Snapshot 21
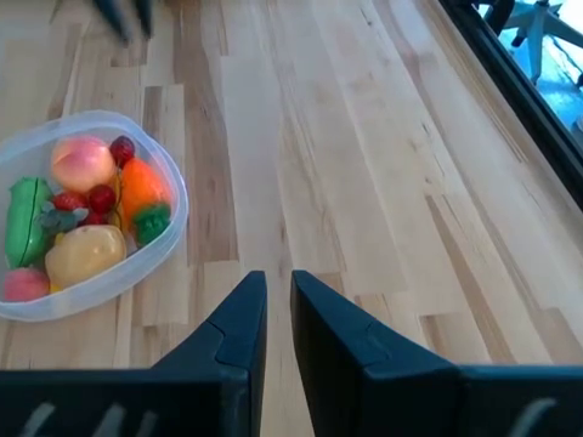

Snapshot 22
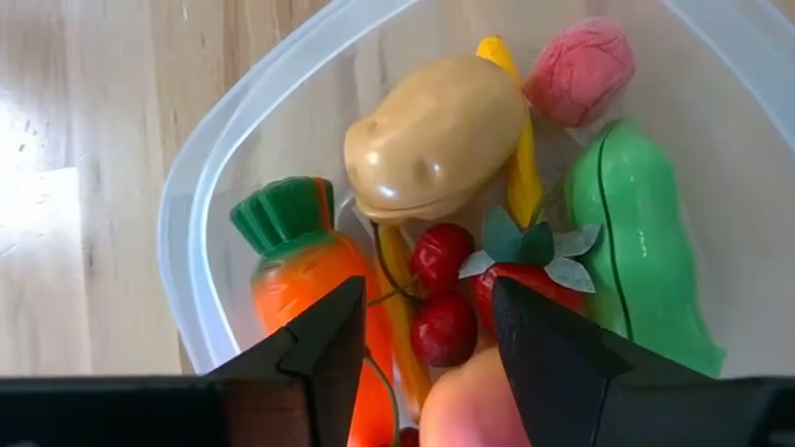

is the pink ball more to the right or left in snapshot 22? Right.
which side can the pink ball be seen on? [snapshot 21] Left.
